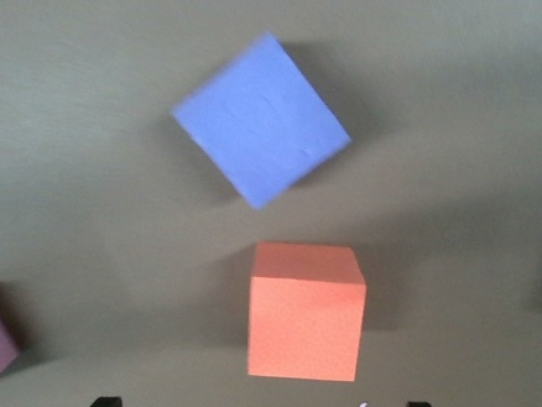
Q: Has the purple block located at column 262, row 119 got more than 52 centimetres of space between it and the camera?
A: No
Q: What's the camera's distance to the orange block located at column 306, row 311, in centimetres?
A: 24.7 centimetres
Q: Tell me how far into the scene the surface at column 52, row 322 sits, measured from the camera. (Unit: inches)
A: 12.7 inches
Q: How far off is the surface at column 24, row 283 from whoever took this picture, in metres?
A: 0.316 metres
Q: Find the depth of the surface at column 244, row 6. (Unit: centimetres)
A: 27.4 centimetres
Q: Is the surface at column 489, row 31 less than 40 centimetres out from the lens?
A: Yes
